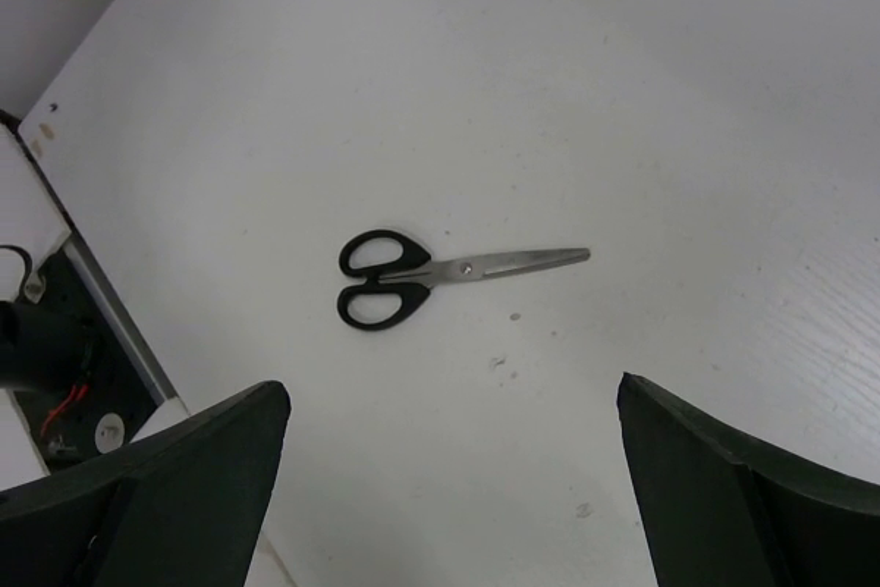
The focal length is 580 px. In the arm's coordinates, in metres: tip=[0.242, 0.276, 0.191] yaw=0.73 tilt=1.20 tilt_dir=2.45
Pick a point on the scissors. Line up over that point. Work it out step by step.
Scissors: at (408, 276)
Where the gripper would land: (585, 442)
Error right in the picture ~ -0.098 m
Error up in the picture ~ 0.103 m
Picture right, in the arm's axes = (cos(yaw), sin(yaw)) = (cos(0.73), sin(0.73)) = (0.745, 0.667)
Picture up, in the arm's axes = (-sin(yaw), cos(yaw)) = (-0.667, 0.745)
Move = error right * picture right + error up * picture up = -0.098 * (0.745, 0.667) + 0.103 * (-0.667, 0.745) = (-0.142, 0.011) m
New position = tip + move = (0.242, 0.276) + (-0.142, 0.011) = (0.100, 0.287) m
Length of the move = sqrt((-0.142)**2 + 0.011**2) = 0.142 m
Already lined up (within 0.02 m)? 0.142 >= 0.02, so no
